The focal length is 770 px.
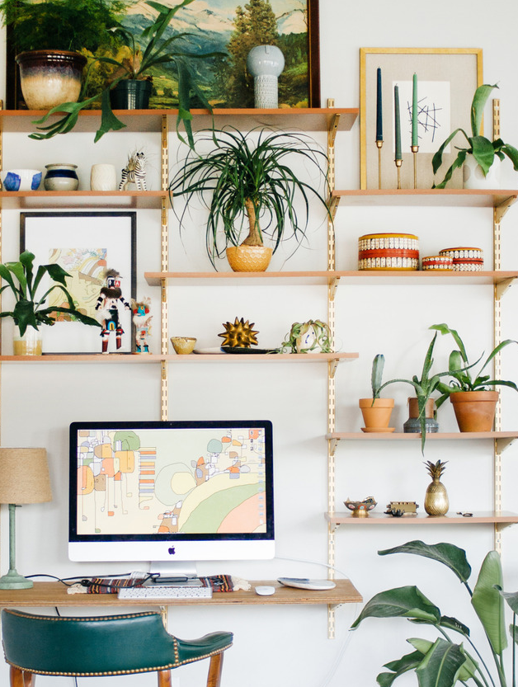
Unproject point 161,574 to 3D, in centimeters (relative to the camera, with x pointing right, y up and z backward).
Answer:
(-33, -79, -260)

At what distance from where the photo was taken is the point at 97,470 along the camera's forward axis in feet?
8.62

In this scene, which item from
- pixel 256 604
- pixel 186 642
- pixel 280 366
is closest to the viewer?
pixel 186 642

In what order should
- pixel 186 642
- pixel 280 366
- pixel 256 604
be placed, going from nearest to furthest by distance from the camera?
pixel 186 642, pixel 256 604, pixel 280 366

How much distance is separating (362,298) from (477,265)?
16.5 inches

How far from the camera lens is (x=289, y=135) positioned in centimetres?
288

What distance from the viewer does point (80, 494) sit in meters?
2.61

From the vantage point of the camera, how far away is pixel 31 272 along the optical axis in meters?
2.59

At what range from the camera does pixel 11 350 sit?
283 cm

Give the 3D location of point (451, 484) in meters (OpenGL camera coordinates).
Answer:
(0.70, -0.51, -2.82)

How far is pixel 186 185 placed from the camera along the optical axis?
286 centimetres

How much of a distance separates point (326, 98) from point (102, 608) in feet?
6.56

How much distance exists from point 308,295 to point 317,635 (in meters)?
1.24

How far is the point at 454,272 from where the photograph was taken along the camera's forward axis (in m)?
2.68

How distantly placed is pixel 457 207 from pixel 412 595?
55.2 inches

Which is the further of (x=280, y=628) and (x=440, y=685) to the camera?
(x=280, y=628)

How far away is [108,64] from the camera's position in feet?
9.39

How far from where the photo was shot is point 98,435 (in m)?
2.64

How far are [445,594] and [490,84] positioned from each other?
1869mm

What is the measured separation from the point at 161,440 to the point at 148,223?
81cm

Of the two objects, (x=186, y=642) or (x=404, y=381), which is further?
(x=404, y=381)

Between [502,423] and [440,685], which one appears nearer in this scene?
[440,685]

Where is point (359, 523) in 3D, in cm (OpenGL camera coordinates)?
(34, -61, -262)
